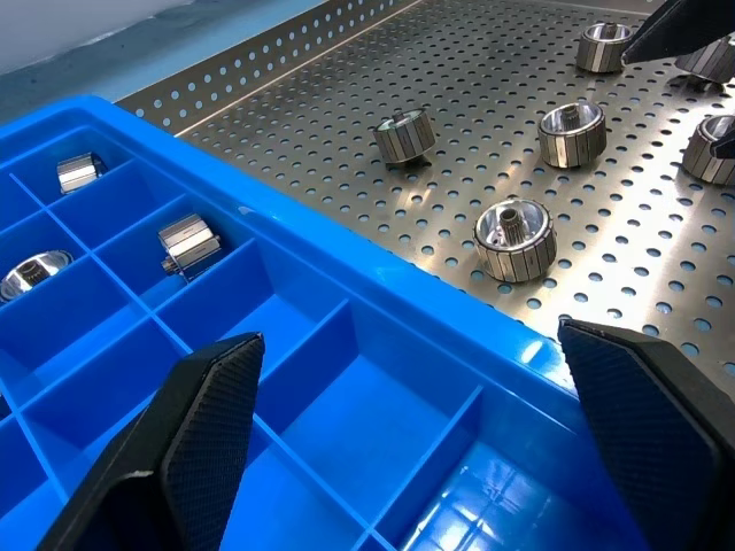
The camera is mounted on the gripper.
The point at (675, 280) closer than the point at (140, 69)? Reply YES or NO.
YES.
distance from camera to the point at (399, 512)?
123 millimetres.
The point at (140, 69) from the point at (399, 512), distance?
467 millimetres.
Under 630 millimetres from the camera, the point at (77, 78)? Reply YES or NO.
YES.
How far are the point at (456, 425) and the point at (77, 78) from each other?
483 millimetres.
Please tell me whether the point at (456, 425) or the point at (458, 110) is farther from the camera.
The point at (458, 110).
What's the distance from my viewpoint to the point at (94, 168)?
246 millimetres.
